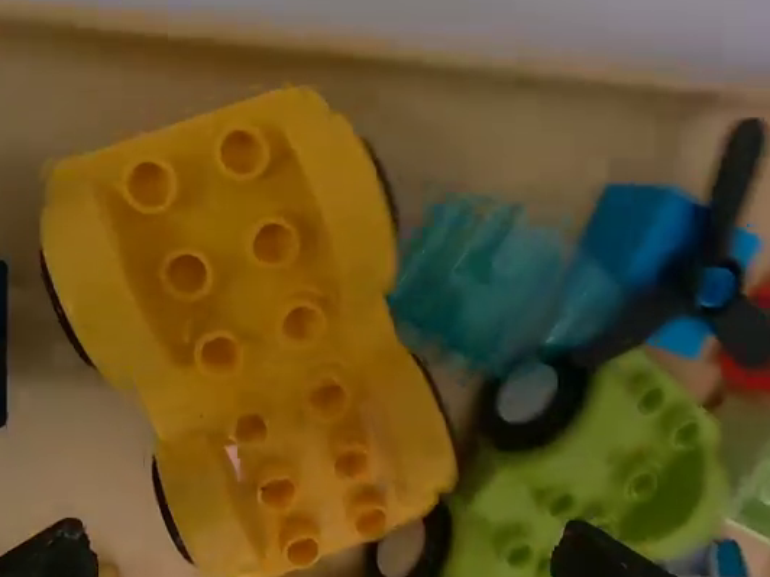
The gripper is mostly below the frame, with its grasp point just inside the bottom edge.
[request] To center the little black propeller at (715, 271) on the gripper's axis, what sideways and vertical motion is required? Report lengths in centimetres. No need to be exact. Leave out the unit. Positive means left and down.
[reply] [-9, -3]
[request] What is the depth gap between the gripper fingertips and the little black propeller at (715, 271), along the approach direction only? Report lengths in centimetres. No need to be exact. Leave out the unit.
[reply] 5
